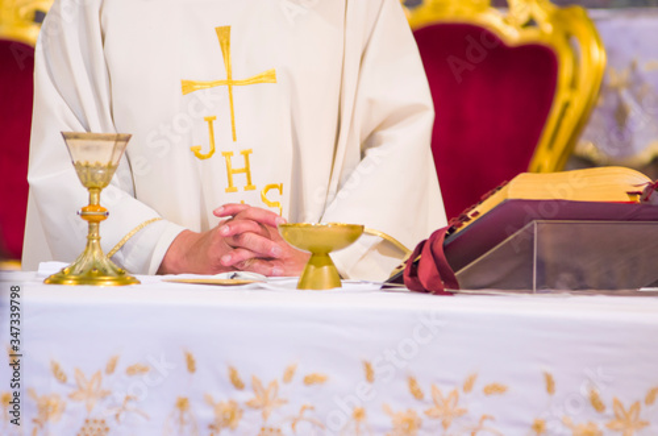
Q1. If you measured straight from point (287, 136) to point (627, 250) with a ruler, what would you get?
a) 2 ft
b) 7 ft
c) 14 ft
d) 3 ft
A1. d

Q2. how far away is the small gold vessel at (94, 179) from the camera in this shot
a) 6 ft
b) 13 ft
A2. a

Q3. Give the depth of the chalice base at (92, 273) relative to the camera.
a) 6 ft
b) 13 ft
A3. a

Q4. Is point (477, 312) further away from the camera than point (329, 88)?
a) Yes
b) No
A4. b

